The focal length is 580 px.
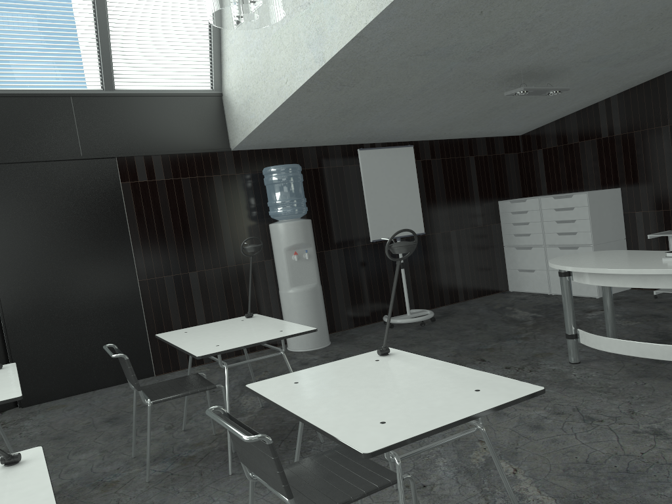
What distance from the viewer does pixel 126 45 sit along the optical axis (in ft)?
16.7

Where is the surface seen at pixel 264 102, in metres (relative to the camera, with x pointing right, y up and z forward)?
(-0.59, 1.24, 4.85)

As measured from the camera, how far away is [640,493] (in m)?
2.41

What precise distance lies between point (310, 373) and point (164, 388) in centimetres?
133

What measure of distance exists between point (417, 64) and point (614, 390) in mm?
2614

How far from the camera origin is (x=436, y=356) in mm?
4822

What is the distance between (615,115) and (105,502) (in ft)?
20.5

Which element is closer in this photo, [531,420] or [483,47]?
[531,420]

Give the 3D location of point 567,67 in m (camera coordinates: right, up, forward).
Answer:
(2.04, 1.63, 5.13)

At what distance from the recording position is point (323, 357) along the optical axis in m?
5.22

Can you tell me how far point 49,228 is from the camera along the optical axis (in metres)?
4.83

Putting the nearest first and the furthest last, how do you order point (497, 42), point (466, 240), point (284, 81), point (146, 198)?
point (497, 42) < point (284, 81) < point (146, 198) < point (466, 240)

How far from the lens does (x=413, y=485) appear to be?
1953 millimetres

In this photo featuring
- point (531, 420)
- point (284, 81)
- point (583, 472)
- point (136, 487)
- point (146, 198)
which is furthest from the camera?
point (146, 198)

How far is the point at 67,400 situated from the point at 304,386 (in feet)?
11.3

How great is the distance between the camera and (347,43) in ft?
12.2

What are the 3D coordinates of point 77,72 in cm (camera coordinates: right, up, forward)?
(-220, 153, 496)

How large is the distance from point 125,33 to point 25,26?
0.77 metres

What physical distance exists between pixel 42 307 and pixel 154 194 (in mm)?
1333

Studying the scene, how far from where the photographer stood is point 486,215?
7.33 m

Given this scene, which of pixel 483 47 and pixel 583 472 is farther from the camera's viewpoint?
pixel 483 47

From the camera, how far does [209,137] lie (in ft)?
18.1

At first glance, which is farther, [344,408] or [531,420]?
[531,420]
